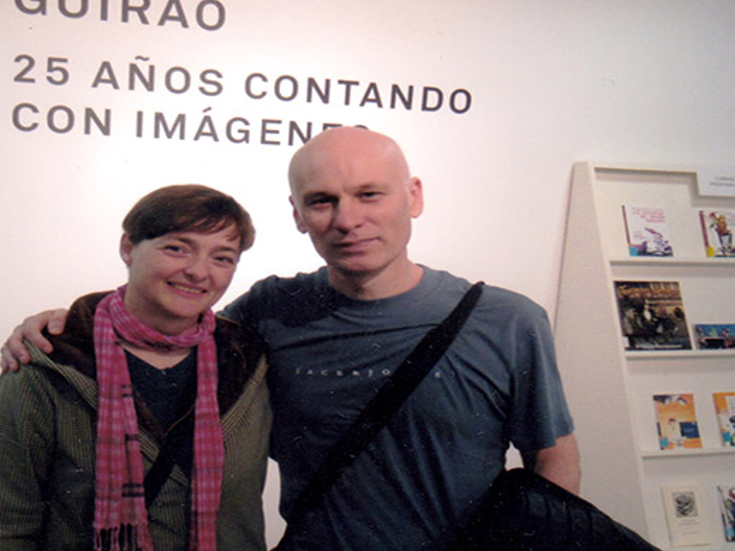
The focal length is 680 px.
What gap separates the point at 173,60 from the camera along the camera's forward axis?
2.17m

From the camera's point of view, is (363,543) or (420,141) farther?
(420,141)

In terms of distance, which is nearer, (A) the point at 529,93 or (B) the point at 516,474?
(B) the point at 516,474

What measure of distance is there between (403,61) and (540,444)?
149cm

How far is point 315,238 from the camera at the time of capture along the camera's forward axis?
1390 mm

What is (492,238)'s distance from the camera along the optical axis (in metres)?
2.70

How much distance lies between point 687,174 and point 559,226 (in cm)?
56

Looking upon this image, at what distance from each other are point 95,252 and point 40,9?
0.78 m

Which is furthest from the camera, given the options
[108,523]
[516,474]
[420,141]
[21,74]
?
[420,141]

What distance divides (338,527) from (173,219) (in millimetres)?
698

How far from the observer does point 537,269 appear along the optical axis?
2.80m

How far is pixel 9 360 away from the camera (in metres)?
1.22

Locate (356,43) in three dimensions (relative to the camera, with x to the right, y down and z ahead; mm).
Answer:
(-46, -791, 2384)

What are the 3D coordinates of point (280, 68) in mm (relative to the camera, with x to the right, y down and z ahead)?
(-295, -688, 2280)

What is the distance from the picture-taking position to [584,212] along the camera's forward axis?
2.78 meters

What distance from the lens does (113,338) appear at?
49.1 inches

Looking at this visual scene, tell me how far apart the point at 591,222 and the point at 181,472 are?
1.99 m

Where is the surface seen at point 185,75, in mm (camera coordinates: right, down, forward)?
(-593, -652, 2179)

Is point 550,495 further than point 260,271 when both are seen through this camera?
No

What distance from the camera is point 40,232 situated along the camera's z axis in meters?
2.07

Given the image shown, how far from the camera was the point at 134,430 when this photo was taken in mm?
1212

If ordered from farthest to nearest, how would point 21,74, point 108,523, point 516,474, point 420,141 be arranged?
1. point 420,141
2. point 21,74
3. point 516,474
4. point 108,523

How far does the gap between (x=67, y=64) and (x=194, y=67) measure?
0.40 meters
